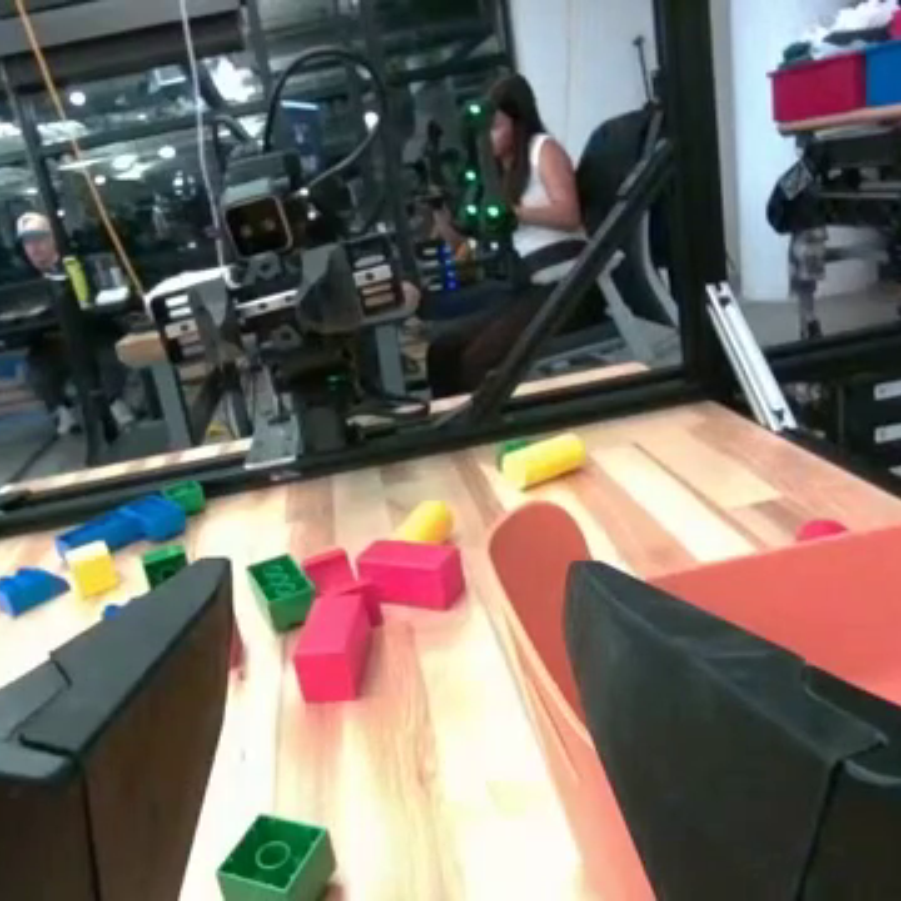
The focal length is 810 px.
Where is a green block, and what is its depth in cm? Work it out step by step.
Location: (274, 859)
Edge pixels: (226, 857), (334, 857)
Size in the image = 334 − 226 = 108 px
True size ≈ 4.1 cm
Distance from the camera = focal length × true size ÷ size in the image = 810 × 4.1 ÷ 108 = 30.7 cm
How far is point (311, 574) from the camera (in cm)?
51.9
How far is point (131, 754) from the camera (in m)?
0.068
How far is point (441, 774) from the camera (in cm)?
35.3
